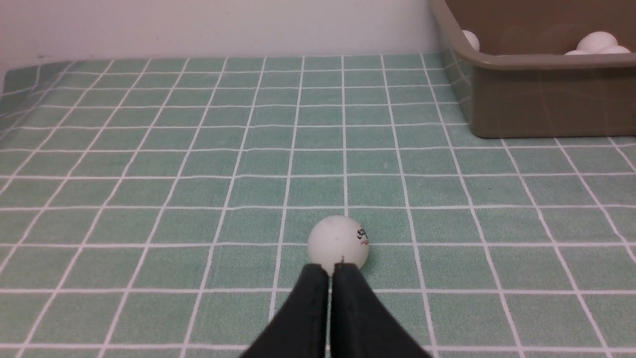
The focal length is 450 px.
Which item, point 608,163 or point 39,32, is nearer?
point 608,163

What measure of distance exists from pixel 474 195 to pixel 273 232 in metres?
0.153

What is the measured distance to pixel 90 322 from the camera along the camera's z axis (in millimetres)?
263

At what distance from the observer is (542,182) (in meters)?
0.348

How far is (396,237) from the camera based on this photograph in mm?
308

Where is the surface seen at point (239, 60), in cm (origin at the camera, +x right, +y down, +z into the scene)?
(-9.7, -14.8, 53.4)

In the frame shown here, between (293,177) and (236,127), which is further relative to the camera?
(236,127)

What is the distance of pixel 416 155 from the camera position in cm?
37.9

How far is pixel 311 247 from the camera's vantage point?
28.1 cm

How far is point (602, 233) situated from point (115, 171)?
370 mm

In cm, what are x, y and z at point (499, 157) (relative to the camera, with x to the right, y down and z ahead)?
(14.8, -2.2, 37.3)

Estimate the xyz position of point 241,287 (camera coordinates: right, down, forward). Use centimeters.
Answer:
(-4.9, 6.4, 28.0)

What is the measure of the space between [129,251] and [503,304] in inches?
9.48

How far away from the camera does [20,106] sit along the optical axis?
1.517 ft

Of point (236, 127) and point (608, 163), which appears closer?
point (608, 163)

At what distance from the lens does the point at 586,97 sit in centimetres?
34.6

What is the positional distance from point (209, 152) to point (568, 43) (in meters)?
0.410

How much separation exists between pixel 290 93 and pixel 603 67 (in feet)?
0.906

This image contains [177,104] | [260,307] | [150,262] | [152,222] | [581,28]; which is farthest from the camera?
[581,28]

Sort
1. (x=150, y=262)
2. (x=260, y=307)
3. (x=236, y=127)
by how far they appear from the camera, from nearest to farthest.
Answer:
(x=260, y=307) < (x=150, y=262) < (x=236, y=127)

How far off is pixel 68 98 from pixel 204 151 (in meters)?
0.192

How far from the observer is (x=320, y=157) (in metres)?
0.381

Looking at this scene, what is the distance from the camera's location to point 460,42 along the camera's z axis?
0.355m
